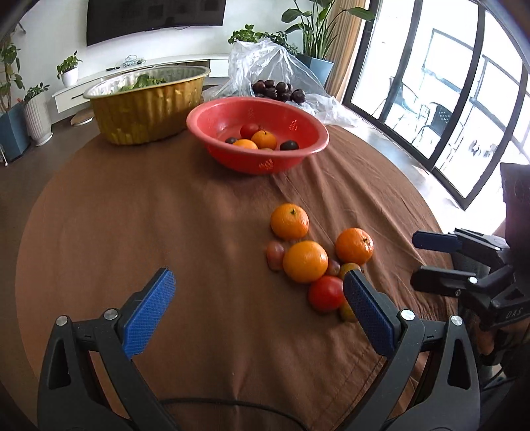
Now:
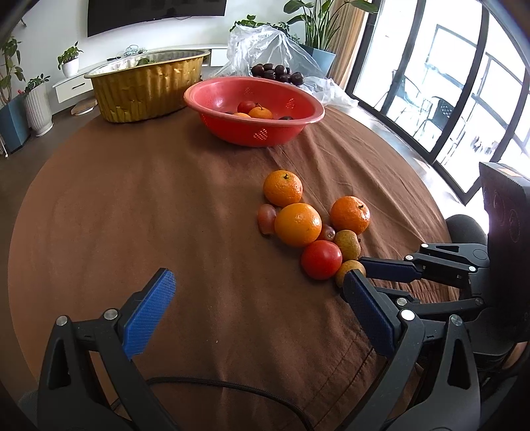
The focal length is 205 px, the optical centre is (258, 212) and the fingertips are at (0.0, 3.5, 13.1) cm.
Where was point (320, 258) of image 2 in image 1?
[326, 293]
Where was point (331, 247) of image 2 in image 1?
[337, 282]
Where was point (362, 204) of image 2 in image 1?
[366, 236]
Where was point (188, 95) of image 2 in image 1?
[190, 120]
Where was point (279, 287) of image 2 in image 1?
[287, 320]
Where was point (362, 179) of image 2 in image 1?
[366, 204]
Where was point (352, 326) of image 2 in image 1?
[355, 352]
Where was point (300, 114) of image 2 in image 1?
[305, 141]
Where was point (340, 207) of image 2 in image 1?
[345, 240]
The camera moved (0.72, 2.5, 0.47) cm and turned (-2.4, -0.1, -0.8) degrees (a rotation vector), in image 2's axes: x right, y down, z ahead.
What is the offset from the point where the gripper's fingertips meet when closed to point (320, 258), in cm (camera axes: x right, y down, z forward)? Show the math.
Same point in image 1: (326, 293)
Lens distortion: too large to triangulate
Depth by eye ≈ 14.3 cm
Right of the camera ≈ 4.5 cm
Down from the camera ≈ 3.4 cm
From the fingertips = (right, down, depth) - fingertips = (4.5, 3.4, 14.3) - (0.0, 3.5, 13.1) = (4.5, -0.1, 1.2) cm
If I closed now, would that point be between the fingertips? maybe
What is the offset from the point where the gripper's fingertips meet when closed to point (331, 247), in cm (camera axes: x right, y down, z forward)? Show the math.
Same point in image 1: (337, 282)
Lens distortion: too large to triangulate
Depth by eye ≈ 14.7 cm
Right of the camera ≈ 5.5 cm
Down from the camera ≈ 2.6 cm
From the fingertips = (right, down, depth) - fingertips = (5.5, 2.6, 14.7) - (0.0, 3.5, 13.1) = (5.5, -0.9, 1.6) cm
If I closed now, would that point be between the fingertips? no
